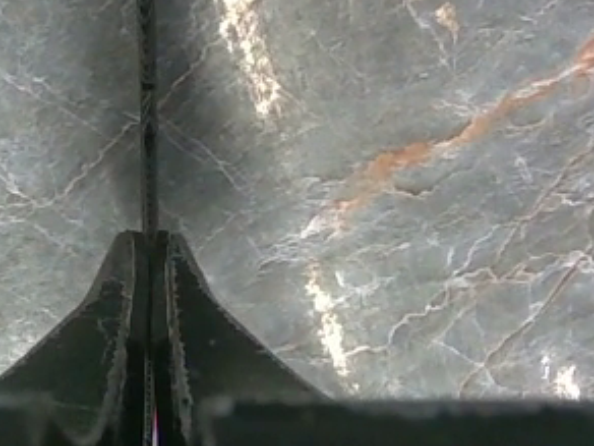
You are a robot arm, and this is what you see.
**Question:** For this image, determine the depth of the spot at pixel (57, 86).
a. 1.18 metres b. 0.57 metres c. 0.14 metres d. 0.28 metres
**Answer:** c.

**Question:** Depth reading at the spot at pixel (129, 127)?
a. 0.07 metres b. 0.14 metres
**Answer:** b.

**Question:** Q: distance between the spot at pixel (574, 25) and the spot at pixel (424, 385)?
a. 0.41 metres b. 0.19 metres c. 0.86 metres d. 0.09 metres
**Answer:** d.

